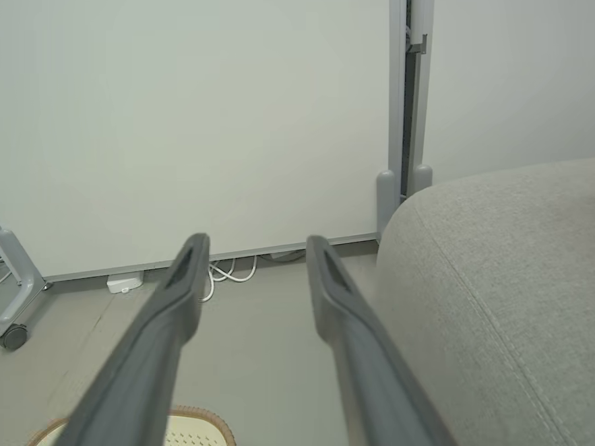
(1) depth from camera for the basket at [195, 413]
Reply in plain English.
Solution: The basket at [195, 413] sits 404 millimetres from the camera.
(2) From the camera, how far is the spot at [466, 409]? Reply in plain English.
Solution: In camera coordinates, the spot at [466, 409] has a depth of 259 millimetres.
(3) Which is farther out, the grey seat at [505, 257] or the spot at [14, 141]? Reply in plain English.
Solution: Between the grey seat at [505, 257] and the spot at [14, 141], the greater distance from the camera belongs to the spot at [14, 141].
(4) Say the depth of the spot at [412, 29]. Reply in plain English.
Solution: Seen from the camera, the spot at [412, 29] lies at a depth of 623 millimetres.
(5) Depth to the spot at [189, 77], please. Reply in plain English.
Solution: From where the picture was taken, the spot at [189, 77] is about 624 millimetres away.
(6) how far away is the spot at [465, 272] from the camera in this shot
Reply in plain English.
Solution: In camera coordinates, the spot at [465, 272] has a depth of 316 millimetres.
